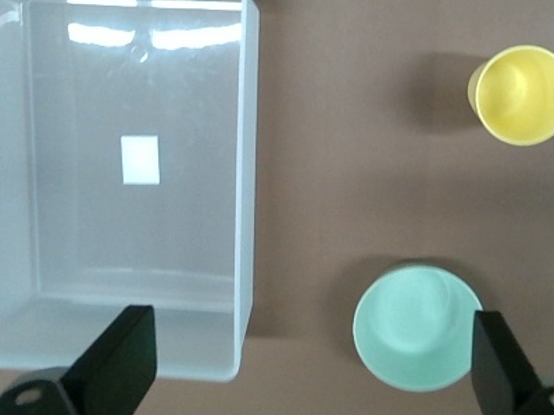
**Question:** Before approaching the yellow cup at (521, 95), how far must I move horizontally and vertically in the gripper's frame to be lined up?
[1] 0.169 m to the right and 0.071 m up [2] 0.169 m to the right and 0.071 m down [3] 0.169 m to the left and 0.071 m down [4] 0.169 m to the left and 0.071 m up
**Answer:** 1

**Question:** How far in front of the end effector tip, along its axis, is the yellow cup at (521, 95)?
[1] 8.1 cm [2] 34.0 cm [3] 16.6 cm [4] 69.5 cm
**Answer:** 2

